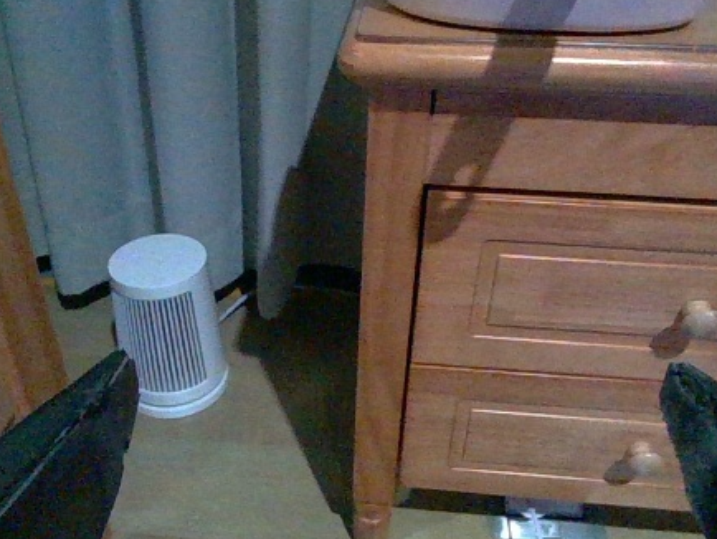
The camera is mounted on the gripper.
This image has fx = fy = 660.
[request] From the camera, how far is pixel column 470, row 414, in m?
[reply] Around 0.525 meters.
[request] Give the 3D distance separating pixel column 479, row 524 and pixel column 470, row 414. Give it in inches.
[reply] Around 8.0 inches.
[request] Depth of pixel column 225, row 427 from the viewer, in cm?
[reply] Around 76.5 centimeters.
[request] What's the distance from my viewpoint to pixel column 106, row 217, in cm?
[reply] Around 86.2 centimeters.
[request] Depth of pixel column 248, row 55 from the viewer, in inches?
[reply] Around 28.9 inches.
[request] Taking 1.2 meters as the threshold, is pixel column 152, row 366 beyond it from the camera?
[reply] No.
